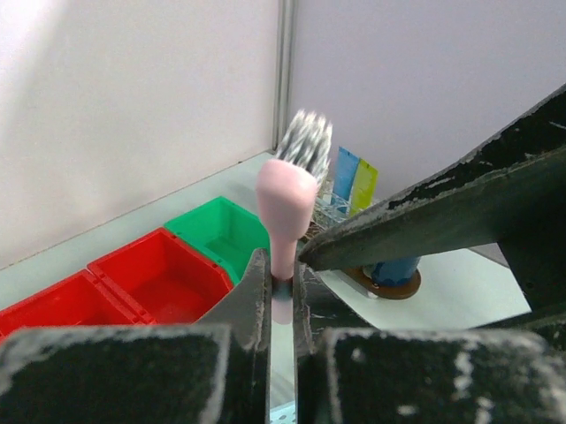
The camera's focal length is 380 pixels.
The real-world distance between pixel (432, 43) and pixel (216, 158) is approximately 50.3 centimeters.
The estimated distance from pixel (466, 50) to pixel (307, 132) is 70.9 centimeters.
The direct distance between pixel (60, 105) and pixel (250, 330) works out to 63.5 centimeters.
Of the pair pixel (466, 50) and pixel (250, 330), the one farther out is pixel (466, 50).
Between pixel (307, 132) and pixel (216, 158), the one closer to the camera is pixel (307, 132).
